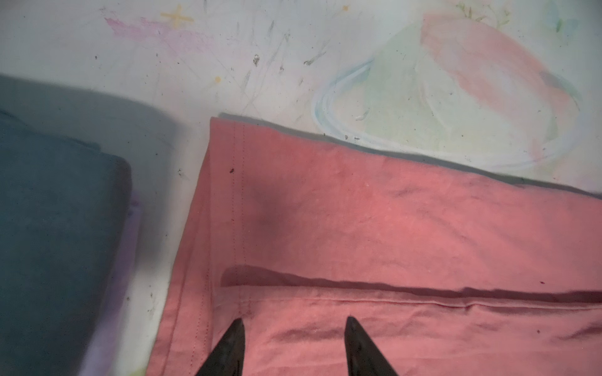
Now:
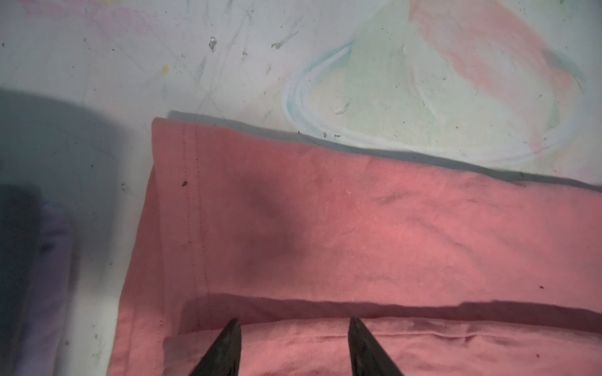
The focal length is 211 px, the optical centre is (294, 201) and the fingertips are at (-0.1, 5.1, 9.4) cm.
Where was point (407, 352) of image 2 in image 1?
[415, 320]
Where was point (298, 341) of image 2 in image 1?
[319, 302]
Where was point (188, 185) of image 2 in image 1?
[235, 172]
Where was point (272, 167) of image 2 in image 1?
[303, 161]
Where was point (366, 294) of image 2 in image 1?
[379, 276]
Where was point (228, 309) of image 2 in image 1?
[261, 279]
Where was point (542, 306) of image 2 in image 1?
[540, 295]
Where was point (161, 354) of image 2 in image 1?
[204, 314]
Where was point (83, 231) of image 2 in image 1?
[148, 206]
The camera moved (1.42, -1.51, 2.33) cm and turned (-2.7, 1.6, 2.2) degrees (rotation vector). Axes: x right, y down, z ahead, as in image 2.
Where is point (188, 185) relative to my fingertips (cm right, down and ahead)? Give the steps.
In image 1: (235, 172)
Lens distortion: small
With the camera's turn undone = (235, 172) rotated by (2.7, -1.6, -2.2) degrees = (227, 164)
Shift in x = 227 - 188 = 39 px
Pixels from centre = 227 - 294 = -67 px
Depth = (focal length · move right - pixels from centre · move ahead) / shift = (211 · 1.42 - (-67) · 2.33) / 39 = (299.62 - (-156.11)) / 39 = 455.73 / 39 = 11.7 cm
Right of the camera = (x - centre x) · depth / focal length = (188 - 294) · 11.7 / 211 = -5.9 cm
Down from the camera = (y - centre y) · depth / focal length = (185 - 201) · 11.7 / 211 = -0.9 cm
From the fingertips = (right, down, depth) - fingertips = (-5.9, -0.9, 11.7) - (-0.1, 5.1, 9.4) = (-5.8, -6.0, 2.3) cm
Would closing now pinch that exact spot? no
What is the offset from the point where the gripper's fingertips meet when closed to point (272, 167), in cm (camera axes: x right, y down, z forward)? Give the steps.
In image 1: (303, 161)
Lens distortion: small
With the camera's turn undone = (303, 161) rotated by (2.7, -1.6, -2.2) degrees = (295, 150)
Shift in x = 295 - 272 = 23 px
Pixels from centre = 295 - 294 = 1 px
Depth = (focal length · move right - pixels from centre · move ahead) / shift = (211 · 1.42 - 1 · 2.33) / 23 = (299.62 - 2.33) / 23 = 297.29 / 23 = 12.9 cm
Right of the camera = (x - centre x) · depth / focal length = (272 - 294) · 12.9 / 211 = -1.3 cm
Down from the camera = (y - centre y) · depth / focal length = (167 - 201) · 12.9 / 211 = -2.1 cm
From the fingertips = (right, down, depth) - fingertips = (-1.3, -2.1, 12.9) - (-0.1, 5.1, 9.4) = (-1.2, -7.2, 3.5) cm
Would closing now pinch that exact spot? no
